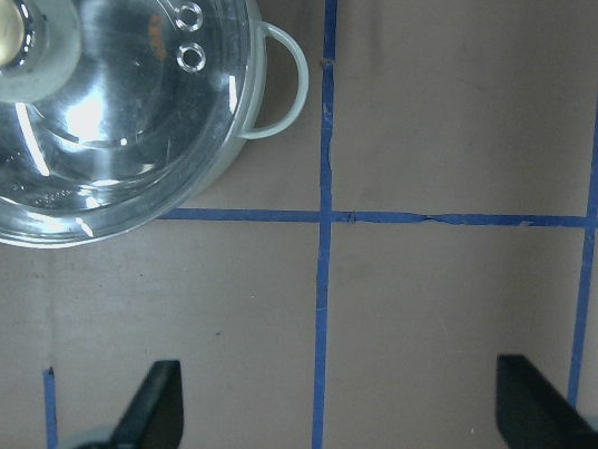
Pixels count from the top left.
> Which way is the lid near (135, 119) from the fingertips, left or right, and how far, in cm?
From here, 13.1 cm left.
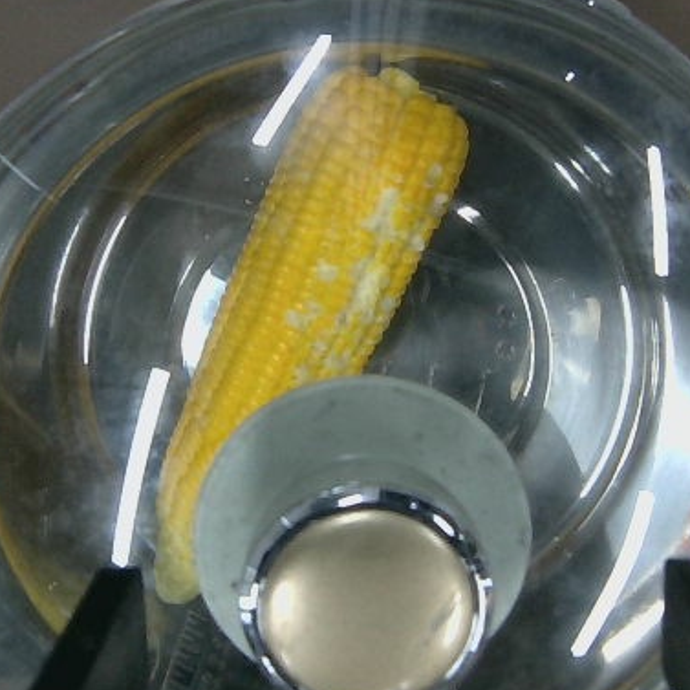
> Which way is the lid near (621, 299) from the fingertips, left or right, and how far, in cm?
From here, 7.7 cm right.
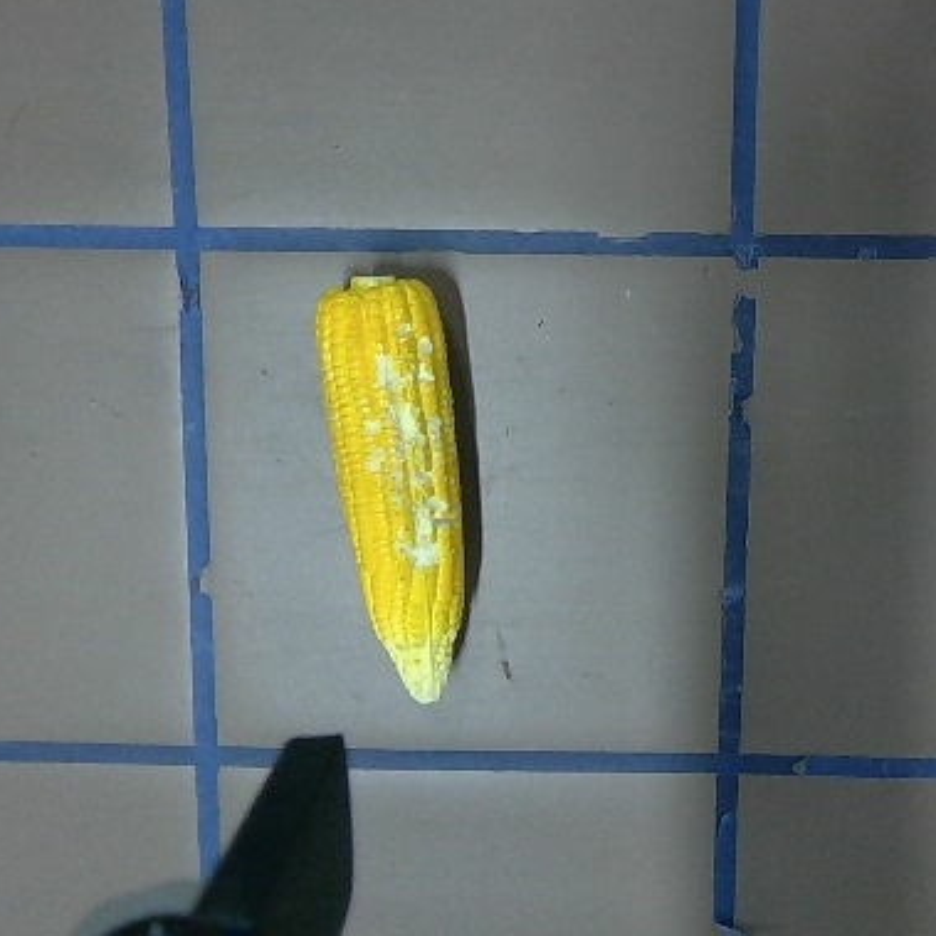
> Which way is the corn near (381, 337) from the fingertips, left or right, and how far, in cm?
From here, 10.1 cm left.
